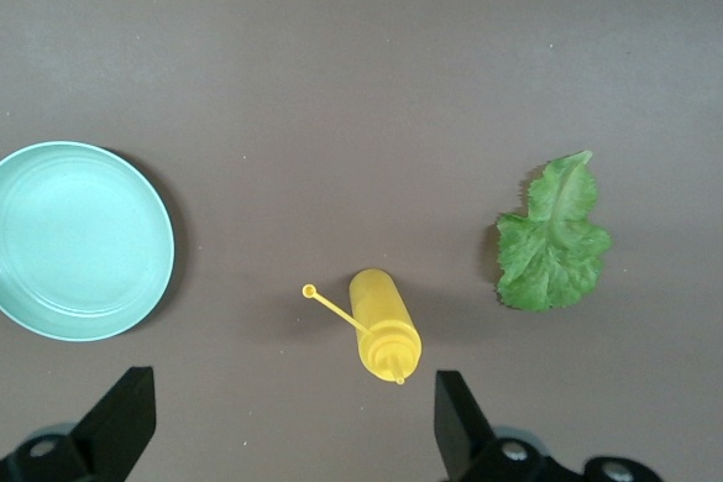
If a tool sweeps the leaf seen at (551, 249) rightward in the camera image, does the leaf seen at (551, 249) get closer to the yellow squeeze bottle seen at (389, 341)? no
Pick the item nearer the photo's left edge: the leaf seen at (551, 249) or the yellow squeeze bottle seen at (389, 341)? the yellow squeeze bottle
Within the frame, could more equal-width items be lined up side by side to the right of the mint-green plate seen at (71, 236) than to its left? yes
